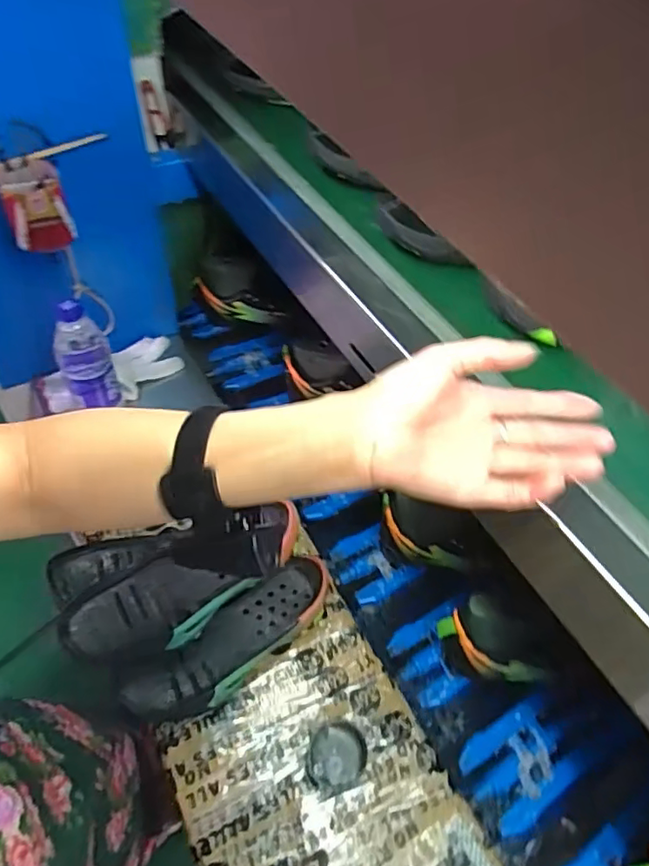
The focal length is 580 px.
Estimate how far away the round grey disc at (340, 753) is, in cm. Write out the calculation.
Edges: (336, 721), (336, 794)
Physical span ≈ 7.5 cm
Span in pixels = 794 - 721 = 73 px
Distance = focal length × physical span / span in pixels = 580 × 7.5 / 73 = 59.6 cm
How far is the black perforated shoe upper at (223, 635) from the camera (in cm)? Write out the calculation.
Edges: (138, 718), (327, 573)
Physical span ≈ 26.4 cm
Span in pixels = √((327 - 138)² + (718 - 573)²) = 238 px
Distance = focal length × physical span / span in pixels = 580 × 26.4 / 238 = 64.3 cm
